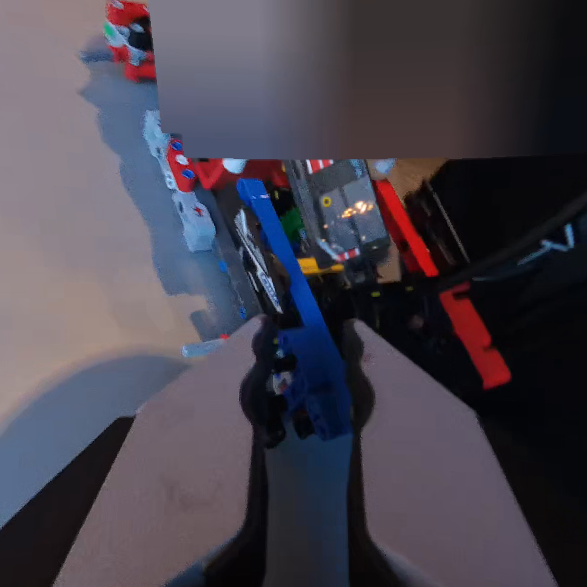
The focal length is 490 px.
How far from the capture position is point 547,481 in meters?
0.075

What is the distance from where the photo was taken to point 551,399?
8.80 inches

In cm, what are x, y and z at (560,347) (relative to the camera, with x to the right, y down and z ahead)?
(12.3, 2.8, 21.8)

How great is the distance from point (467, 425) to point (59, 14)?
0.972ft

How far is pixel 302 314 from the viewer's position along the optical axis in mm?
160

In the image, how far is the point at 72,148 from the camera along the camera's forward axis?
23.5cm

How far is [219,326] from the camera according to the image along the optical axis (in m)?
0.209

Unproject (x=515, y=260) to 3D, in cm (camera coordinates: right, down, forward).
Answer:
(9.4, -1.0, 20.6)

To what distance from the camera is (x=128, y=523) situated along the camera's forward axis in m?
0.070

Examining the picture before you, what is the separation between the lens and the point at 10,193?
208mm

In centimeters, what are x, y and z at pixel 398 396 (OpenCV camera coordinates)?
(2.2, 2.2, 9.7)

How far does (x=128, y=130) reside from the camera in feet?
0.834

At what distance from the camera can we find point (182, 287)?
0.699 feet
